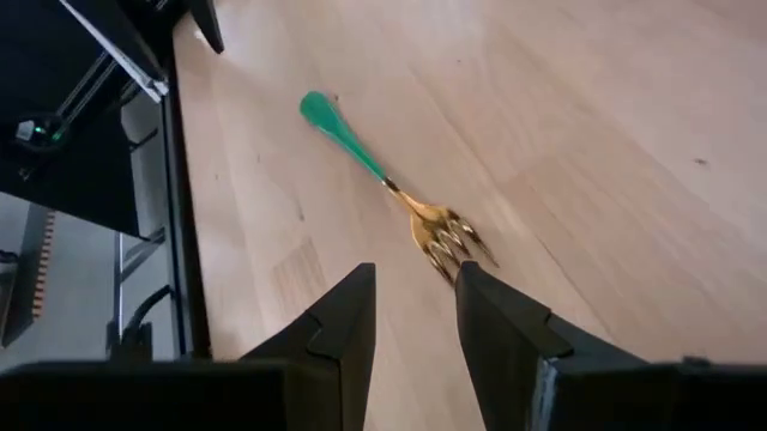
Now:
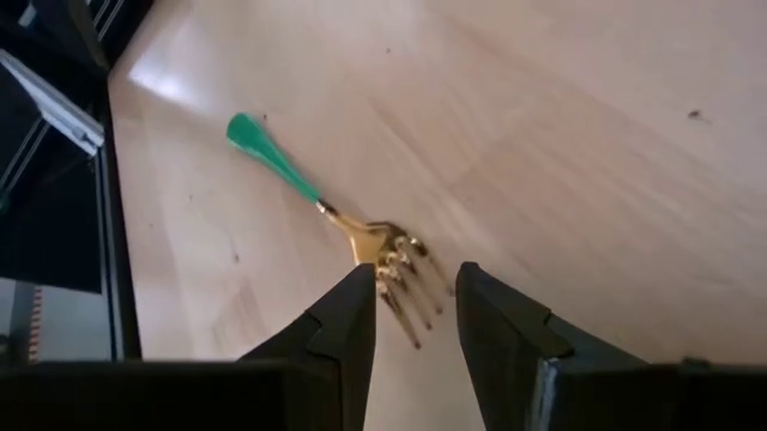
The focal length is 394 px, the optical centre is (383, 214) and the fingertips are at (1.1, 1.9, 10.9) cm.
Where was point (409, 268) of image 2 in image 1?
[460, 247]
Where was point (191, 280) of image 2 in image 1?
[255, 230]
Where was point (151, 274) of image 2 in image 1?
[214, 221]
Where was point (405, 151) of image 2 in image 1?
[464, 150]
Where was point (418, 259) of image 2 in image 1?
[467, 239]
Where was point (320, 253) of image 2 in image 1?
[381, 223]
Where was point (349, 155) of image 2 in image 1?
[414, 144]
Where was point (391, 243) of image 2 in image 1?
[444, 224]
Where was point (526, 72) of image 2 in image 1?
[575, 101]
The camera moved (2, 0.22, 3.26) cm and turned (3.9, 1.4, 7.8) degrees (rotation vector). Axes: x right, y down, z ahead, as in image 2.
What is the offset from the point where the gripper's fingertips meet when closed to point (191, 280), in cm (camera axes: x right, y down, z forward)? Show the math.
In image 1: (255, 230)
Lens distortion: small
With the camera's turn undone = (255, 230) rotated by (-3.9, -1.4, -7.8) degrees = (249, 275)
Shift in x = 249 − 191 = 58 px
Pixels from centre = 249 − 383 = -134 px
Depth = (focal length × move right − pixels from centre × move ahead) ÷ shift = (394 × 2 − (-134) × 3.26) ÷ 58 = (788 − (-436.84)) ÷ 58 = 1224.84 ÷ 58 = 21.1 cm
Right of the camera = (x − centre x) × depth ÷ focal length = (191 − 383) × 21.1 ÷ 394 = -10.3 cm
Down from the camera = (y − centre y) × depth ÷ focal length = (280 − 214) × 21.1 ÷ 394 = 3.5 cm
Offset = (right, down, depth) − fingertips = (-10.3, 3.5, 21.1) − (1.1, 1.9, 10.9) = (-11.4, 1.6, 10.2) cm
Between the fingers? no
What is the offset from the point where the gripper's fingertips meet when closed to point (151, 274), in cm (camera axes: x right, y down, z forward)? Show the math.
In image 1: (214, 221)
Lens distortion: small
With the camera's turn undone = (214, 221) rotated by (-3.9, -1.4, -7.8) degrees = (206, 272)
Shift in x = 206 − 151 = 55 px
Pixels from centre = 206 − 383 = -177 px
Depth = (focal length × move right − pixels from centre × move ahead) ÷ shift = (394 × 2 − (-177) × 3.26) ÷ 55 = (788 − (-577.02)) ÷ 55 = 1365.02 ÷ 55 = 24.8 cm
Right of the camera ≈ -14.8 cm
Down from the camera ≈ 3.8 cm
Offset = (right, down, depth) − fingertips = (-14.8, 3.8, 24.8) − (1.1, 1.9, 10.9) = (-15.9, 1.9, 13.9) cm
Between the fingers? no
